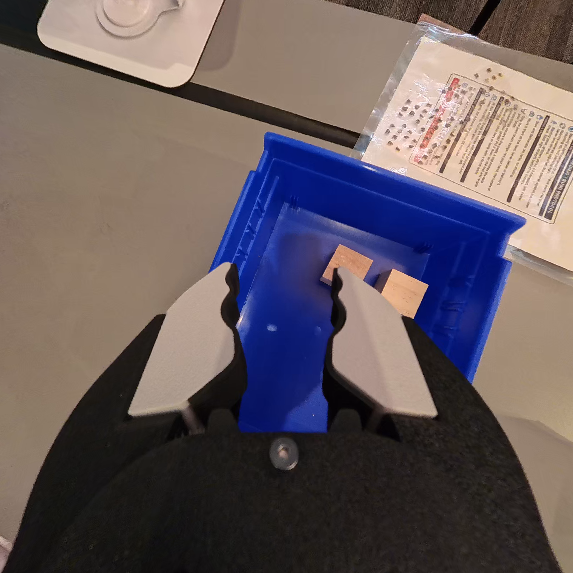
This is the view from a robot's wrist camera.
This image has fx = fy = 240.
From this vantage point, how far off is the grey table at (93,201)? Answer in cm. 30.7 centimetres
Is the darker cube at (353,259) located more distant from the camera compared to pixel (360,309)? yes
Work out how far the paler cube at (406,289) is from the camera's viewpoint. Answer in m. 0.241 metres
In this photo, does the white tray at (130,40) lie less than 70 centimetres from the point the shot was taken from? yes
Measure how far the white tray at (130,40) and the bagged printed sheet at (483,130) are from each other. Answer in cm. 46.3 centimetres
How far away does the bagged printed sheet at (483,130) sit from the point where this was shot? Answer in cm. 28.9 centimetres
